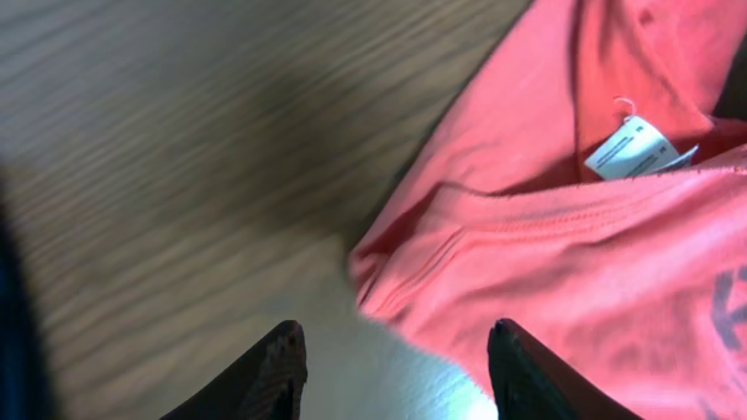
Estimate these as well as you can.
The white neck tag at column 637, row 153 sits 155 millimeters from the gripper's fingertips.
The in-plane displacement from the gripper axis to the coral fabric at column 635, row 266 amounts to 108 millimeters right and 35 millimeters down.
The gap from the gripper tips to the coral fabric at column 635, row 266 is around 138 millimeters.
